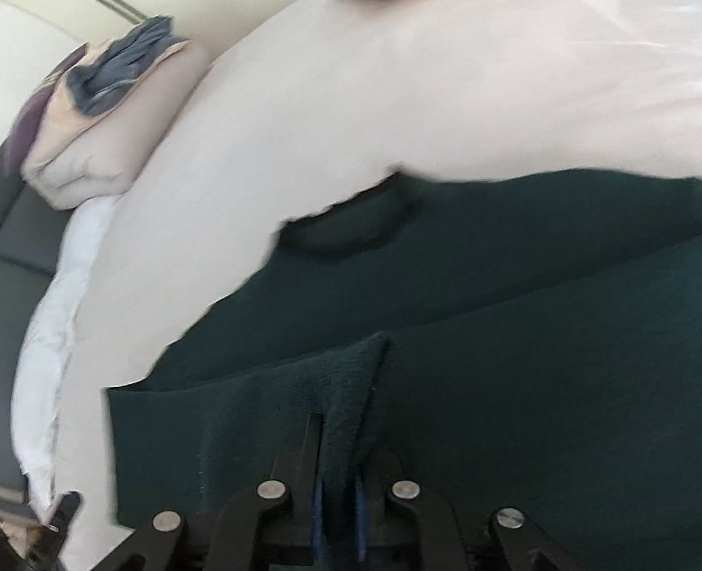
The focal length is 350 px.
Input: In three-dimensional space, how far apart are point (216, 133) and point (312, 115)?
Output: About 27.6 cm.
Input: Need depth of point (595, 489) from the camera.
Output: About 8.0 cm.
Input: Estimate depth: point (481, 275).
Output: About 15.3 cm.
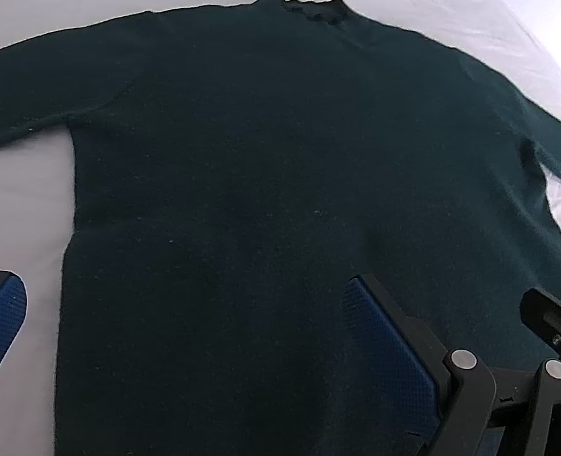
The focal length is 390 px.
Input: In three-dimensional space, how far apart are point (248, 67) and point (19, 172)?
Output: About 24.2 cm.
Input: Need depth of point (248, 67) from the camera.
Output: About 36.5 cm.
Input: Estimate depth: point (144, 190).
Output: About 27.1 cm.
